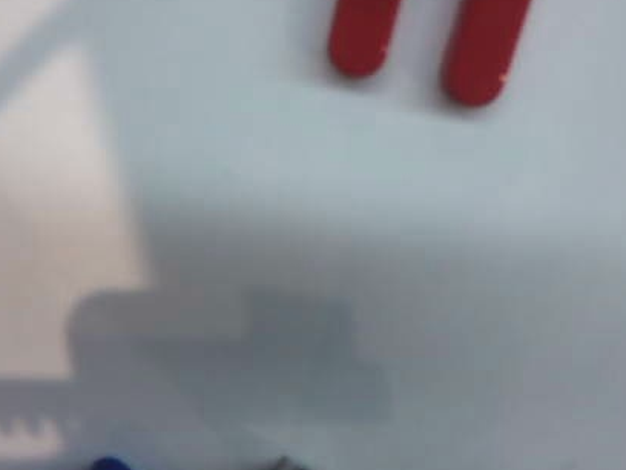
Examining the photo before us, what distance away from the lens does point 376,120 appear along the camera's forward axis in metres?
0.084

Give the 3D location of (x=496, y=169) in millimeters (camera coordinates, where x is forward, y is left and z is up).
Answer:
(86, -23, 8)

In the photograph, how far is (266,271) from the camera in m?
0.092

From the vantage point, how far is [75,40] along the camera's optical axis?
0.083 m

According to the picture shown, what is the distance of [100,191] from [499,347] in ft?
0.184

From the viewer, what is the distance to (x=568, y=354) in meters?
0.094

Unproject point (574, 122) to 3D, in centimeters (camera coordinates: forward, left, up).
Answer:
(8.3, -3.2, 1.4)

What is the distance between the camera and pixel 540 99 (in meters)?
0.083

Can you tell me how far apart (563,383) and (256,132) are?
0.178 ft

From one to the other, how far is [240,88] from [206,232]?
0.063ft

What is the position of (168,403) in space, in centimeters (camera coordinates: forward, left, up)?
(10.0, 2.0, -2.3)

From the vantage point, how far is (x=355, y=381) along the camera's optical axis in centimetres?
9.7

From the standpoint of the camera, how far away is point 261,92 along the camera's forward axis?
8.4cm

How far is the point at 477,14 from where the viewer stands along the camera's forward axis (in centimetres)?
7.5

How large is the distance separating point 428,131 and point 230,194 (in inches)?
1.02

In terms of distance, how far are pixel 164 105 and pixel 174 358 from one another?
35 millimetres

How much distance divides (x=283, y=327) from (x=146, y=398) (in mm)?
22

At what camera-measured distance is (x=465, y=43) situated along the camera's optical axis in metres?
0.077
